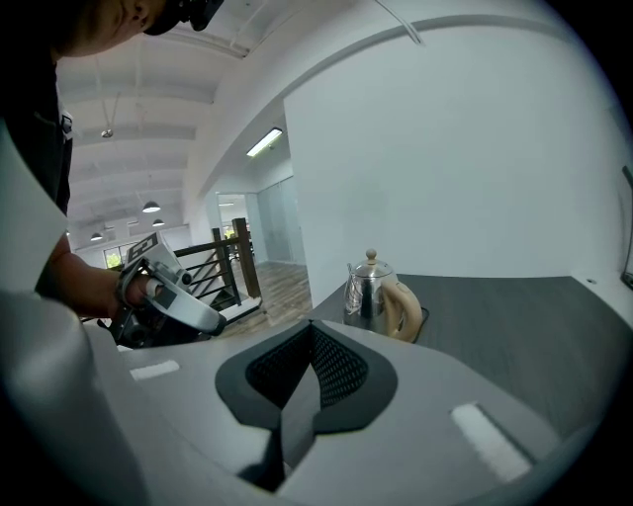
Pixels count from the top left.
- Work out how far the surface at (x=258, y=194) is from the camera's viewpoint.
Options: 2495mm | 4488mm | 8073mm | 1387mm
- 4488mm
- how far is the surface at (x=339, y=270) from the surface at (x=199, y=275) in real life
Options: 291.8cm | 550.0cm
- 291.8cm
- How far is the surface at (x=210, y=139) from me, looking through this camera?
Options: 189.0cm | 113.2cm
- 189.0cm
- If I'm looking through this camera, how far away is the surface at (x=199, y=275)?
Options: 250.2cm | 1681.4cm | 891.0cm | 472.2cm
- 250.2cm
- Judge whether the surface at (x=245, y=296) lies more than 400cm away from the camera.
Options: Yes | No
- No
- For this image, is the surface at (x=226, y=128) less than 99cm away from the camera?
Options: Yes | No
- No
